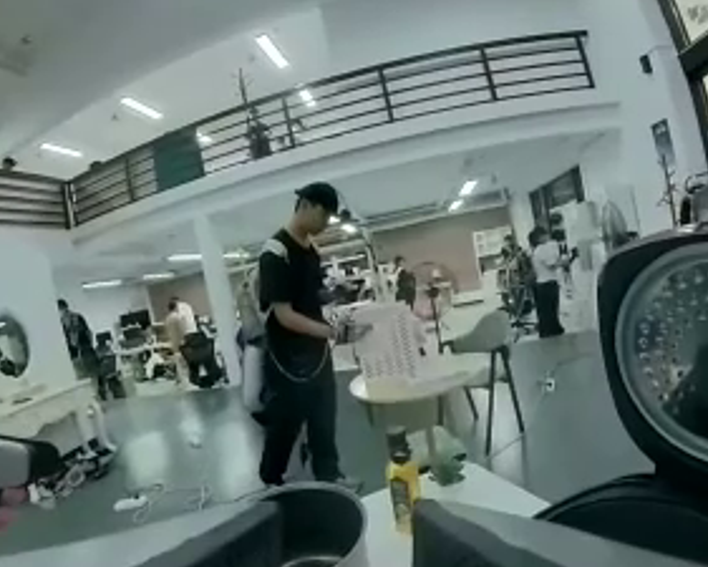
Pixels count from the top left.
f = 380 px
Along the viewing direction, how far away is the spot at (x=137, y=215)? [m] Tell me briefly.
=> Roughly 4.67 metres from the viewpoint.
Along the viewing direction, how far away is the spot at (x=195, y=223)? [m] Tell me briefly.
=> Roughly 4.62 metres from the viewpoint.
Along the viewing direction, how far away is the spot at (x=41, y=406)? [m] Tell me briefly.
=> Roughly 2.47 metres from the viewpoint.
Along the viewing direction, how far away is the spot at (x=81, y=154)? [m] Tell me briefly.
=> Roughly 5.12 metres from the viewpoint.
Along the viewing direction, how far away is the spot at (x=263, y=379)? [m] Tell me briefly.
=> Roughly 1.89 metres from the viewpoint.
Along the viewing direction, how far away is the spot at (x=525, y=34)? [m] Tell me briefly.
=> Roughly 4.02 metres from the viewpoint.
Give the depth of the spot at (x=616, y=228) relative to the camera. [m] Tell me briefly.
=> 3.36 metres from the camera.
Now find how far the spot at (x=195, y=223) is from the spot at (x=81, y=154). [m] Tell me briefly.
=> Estimated: 2.63 metres.
